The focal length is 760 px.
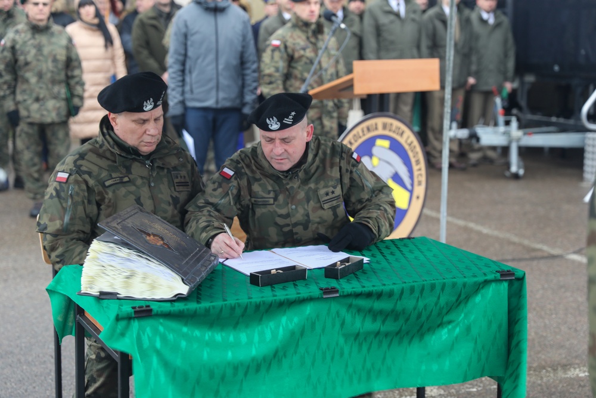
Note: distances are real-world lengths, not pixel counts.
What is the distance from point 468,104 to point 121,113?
26.3 feet

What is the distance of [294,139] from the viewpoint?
124 inches

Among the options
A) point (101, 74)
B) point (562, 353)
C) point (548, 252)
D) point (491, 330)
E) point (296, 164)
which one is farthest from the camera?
point (101, 74)

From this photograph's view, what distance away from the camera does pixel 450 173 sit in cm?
928

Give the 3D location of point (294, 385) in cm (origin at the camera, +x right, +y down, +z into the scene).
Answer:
(-1, 60, 245)

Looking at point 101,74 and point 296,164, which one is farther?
point 101,74

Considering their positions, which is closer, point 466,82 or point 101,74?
point 101,74

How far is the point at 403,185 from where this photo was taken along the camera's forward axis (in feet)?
16.1

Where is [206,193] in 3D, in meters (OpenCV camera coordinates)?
(-0.38, -0.02, 3.15)

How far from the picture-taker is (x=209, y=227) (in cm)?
295

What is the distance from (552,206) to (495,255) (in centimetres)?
206

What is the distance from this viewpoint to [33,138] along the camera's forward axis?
6859mm

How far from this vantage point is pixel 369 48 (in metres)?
8.96

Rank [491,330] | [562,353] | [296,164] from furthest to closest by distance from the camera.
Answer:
[562,353] > [296,164] > [491,330]

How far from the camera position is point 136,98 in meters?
2.92

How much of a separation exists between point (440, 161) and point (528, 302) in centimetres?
479

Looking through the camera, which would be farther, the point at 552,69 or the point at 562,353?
the point at 552,69

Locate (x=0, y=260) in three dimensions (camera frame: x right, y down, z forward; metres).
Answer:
(-2.21, 0.46, 5.64)

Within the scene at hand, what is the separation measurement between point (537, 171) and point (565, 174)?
0.34 meters

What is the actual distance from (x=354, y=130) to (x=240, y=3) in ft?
16.5

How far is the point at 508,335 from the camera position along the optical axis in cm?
274

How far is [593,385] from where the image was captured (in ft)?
5.16

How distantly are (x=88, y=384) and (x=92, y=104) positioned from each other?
201 inches
